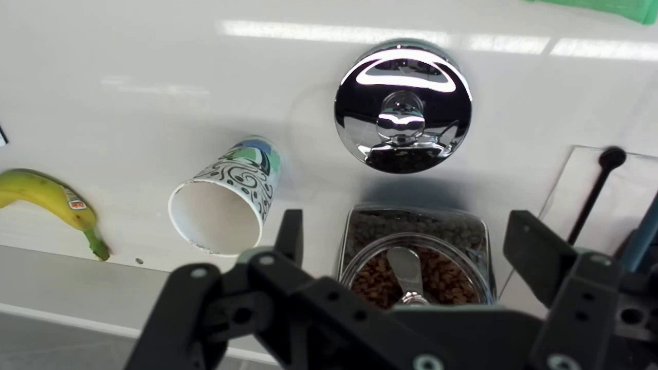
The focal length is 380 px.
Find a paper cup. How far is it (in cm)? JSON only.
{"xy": [220, 202], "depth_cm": 38.8}
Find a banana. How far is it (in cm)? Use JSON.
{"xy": [26, 185], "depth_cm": 50.0}
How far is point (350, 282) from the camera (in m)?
0.315
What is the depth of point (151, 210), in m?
0.516
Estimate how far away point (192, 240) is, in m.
0.363
